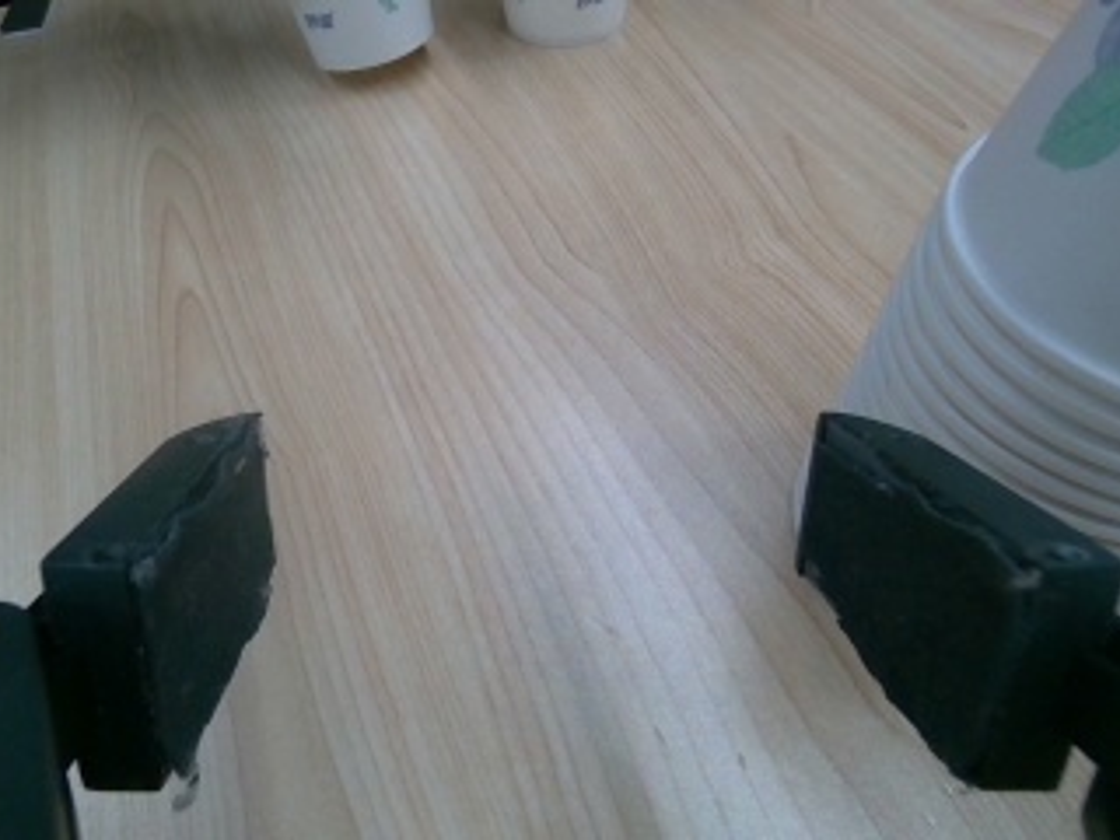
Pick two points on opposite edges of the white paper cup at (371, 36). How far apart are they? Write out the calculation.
True size ≈ 5.0 cm
Edge pixels: (306, 36), (428, 36)
Apparent size = 428 - 306 = 122 px
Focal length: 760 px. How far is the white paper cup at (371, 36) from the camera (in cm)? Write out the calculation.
Distance = focal length * true size / apparent size = 760 * 5.0 / 122 = 31.1 cm
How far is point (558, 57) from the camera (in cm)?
32.6
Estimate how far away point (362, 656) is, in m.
0.18
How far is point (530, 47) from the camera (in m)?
0.33
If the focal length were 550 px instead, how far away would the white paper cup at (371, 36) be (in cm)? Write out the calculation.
Distance = focal length * true size / apparent size = 550 * 5.0 / 122 = 22.5 cm
